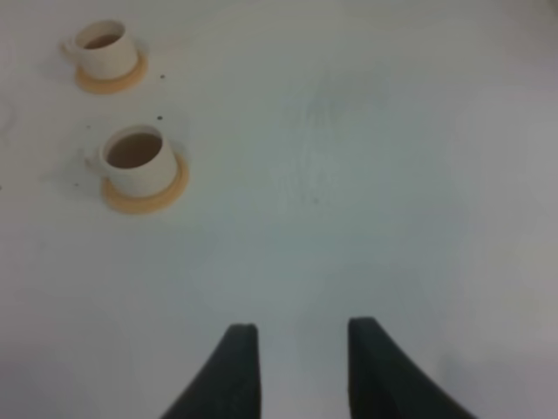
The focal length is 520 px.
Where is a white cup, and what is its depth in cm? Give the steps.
Location: (109, 61)
Opposite edges: (81, 67), (129, 35)
Size in the image = sqrt((129 - 81)^2 + (67 - 35)^2) = 58 px
Physical size: about 6.1 cm
Depth = focal length * physical size / size in the image = 520 * 6.1 / 58 = 54.7 cm
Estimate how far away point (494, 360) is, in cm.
36.3
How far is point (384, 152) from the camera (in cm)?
48.7
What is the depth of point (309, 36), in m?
0.603
